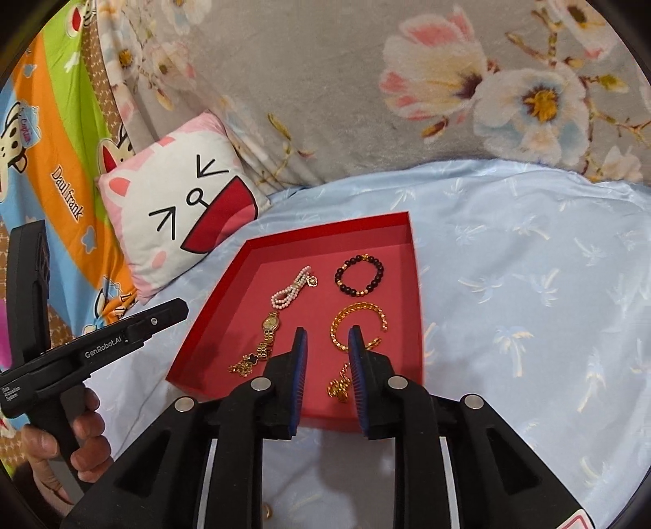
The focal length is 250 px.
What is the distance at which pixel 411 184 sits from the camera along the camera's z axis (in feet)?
1.24

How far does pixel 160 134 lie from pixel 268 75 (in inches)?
15.01

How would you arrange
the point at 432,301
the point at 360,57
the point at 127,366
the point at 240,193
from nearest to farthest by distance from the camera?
the point at 432,301 < the point at 360,57 < the point at 127,366 < the point at 240,193

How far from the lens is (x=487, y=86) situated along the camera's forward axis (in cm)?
23.3

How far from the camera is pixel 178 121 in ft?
1.64

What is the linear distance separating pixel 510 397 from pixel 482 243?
18.9cm

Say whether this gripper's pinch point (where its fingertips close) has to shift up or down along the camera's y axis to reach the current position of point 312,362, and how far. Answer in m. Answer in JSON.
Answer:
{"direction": "down", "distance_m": 0.051}

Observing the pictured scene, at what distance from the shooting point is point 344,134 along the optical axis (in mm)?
412

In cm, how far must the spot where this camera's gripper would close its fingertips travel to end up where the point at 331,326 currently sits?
12.7

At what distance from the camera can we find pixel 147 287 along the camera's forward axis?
1.449 feet

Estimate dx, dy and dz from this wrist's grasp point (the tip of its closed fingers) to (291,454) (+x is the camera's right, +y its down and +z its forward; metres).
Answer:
(-0.031, 0.115, 0.041)

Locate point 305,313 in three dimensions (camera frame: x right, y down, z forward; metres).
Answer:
(-0.024, 0.046, 0.288)

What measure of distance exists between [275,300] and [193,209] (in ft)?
0.95

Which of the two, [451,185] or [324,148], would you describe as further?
[324,148]

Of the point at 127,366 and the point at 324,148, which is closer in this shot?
the point at 127,366

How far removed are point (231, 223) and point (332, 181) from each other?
0.728 ft

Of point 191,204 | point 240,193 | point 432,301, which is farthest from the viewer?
point 240,193

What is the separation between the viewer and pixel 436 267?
0.902 feet

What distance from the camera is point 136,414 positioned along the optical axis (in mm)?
231

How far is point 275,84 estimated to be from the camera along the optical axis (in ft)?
1.16

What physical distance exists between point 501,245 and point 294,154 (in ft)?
1.38

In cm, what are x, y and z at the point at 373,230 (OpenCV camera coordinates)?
(6.0, -5.6, 32.0)

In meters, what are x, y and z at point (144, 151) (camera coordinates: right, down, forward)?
(-0.426, -0.284, 0.422)

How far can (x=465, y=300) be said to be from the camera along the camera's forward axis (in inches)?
9.03

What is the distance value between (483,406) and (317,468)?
0.16m

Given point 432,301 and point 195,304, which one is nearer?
point 432,301

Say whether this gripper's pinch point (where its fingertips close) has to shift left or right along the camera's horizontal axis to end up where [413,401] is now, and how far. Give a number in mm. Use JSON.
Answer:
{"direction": "right", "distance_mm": 25}
